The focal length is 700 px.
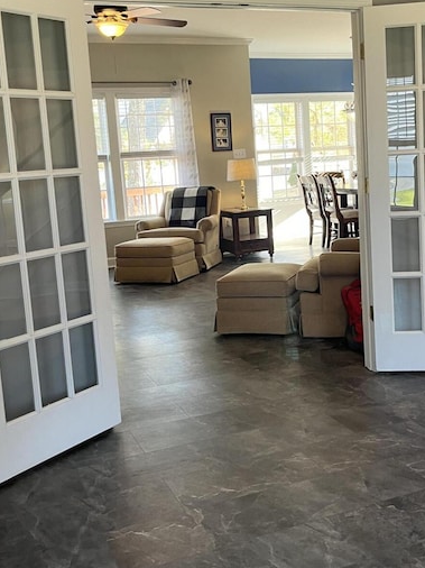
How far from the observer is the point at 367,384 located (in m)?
4.01

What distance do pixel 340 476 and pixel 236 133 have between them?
7062mm

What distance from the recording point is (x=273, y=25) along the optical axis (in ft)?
27.0

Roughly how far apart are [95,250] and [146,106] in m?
5.95

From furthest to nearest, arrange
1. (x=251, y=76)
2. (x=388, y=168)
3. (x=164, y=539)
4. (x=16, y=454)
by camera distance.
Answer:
(x=251, y=76) > (x=388, y=168) > (x=16, y=454) > (x=164, y=539)

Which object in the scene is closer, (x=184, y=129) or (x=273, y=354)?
(x=273, y=354)

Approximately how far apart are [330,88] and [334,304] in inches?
280

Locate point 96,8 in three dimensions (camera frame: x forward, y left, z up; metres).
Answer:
(5.87, 0.97, 2.32)

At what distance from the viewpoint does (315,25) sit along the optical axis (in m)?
8.37

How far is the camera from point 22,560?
2541mm

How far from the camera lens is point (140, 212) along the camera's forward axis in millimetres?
9137

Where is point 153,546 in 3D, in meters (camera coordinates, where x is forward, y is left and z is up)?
(2.56, 0.21, -0.92)

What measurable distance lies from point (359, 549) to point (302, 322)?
270cm

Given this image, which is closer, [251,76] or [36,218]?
[36,218]

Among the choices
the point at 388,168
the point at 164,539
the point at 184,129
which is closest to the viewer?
the point at 164,539

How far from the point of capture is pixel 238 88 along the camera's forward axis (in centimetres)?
931

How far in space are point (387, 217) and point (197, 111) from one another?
18.5 ft

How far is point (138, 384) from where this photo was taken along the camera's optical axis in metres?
4.34

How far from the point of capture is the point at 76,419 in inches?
134

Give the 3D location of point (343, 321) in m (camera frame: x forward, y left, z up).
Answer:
(4.88, -0.92, -0.26)

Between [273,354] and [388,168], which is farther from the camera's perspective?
[273,354]

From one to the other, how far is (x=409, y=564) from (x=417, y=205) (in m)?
2.20

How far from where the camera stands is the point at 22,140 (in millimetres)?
3135
